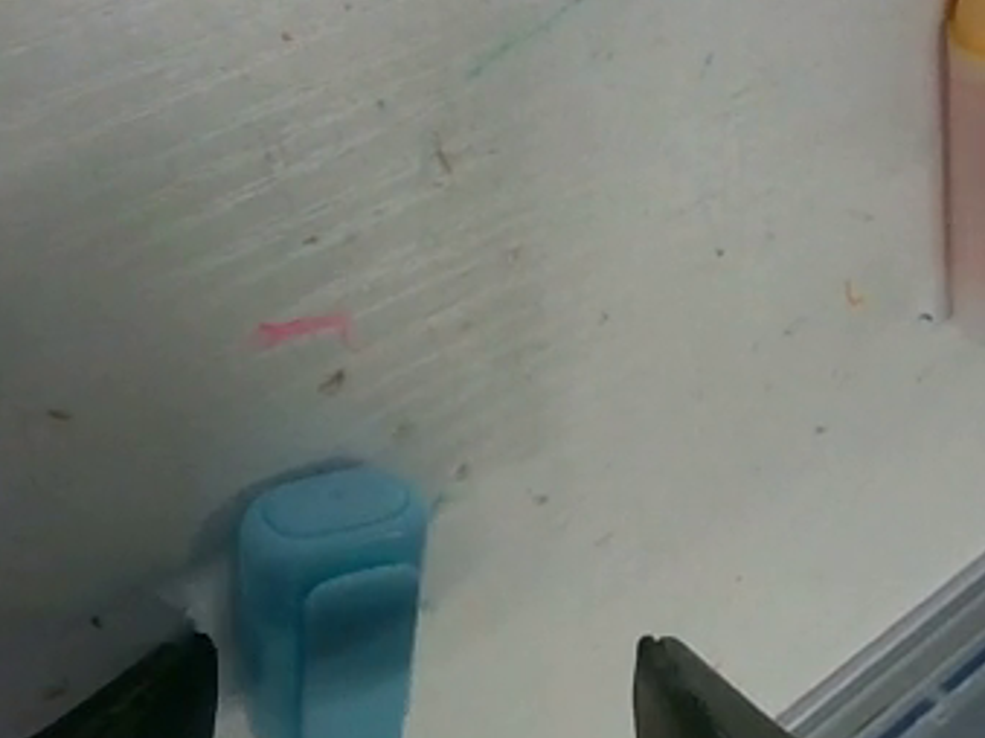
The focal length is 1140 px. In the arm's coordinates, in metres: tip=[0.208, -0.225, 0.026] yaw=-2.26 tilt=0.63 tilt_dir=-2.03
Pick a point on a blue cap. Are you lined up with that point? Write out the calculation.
Blue cap: pixel (332, 544)
Going straight down, the gripper lands at: (417, 625)
Gap right in the image ≈ -0.010 m
Gap up in the image ≈ 0.019 m
Image right, in the arm's axes = (cos(yaw), sin(yaw)) = (cos(-2.26), sin(-2.26)) = (-0.636, -0.772)
Image up, in the arm's axes = (-sin(yaw), cos(yaw)) = (0.772, -0.636)
Move = gap right * image right + gap up * image up = -0.010 * (-0.636, -0.772) + 0.019 * (0.772, -0.636) = (0.021, -0.004) m
New position = tip + move = (0.208, -0.225) + (0.021, -0.004) = (0.229, -0.229) m
Length of the move = sqrt(0.021^2 + (-0.004)^2) = 0.021 m
Lined up (within 0.02 m)? 0.021 >= 0.02, so no
